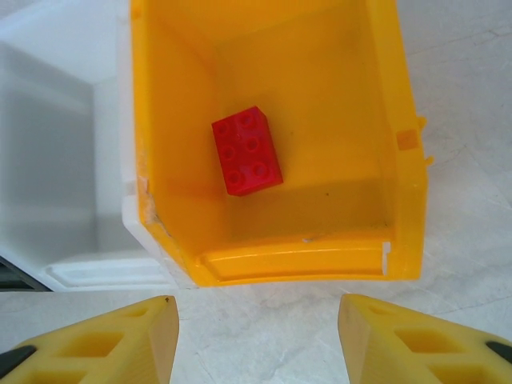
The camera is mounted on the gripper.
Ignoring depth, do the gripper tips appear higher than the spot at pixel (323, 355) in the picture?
yes

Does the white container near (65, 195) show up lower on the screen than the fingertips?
no

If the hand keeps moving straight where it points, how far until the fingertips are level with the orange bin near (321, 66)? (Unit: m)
0.147

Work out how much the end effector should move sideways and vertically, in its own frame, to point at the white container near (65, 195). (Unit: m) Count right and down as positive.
[-0.144, 0.034]

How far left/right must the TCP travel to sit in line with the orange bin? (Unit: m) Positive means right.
0.042

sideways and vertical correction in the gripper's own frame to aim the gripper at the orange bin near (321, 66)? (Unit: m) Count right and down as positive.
[0.042, -0.057]

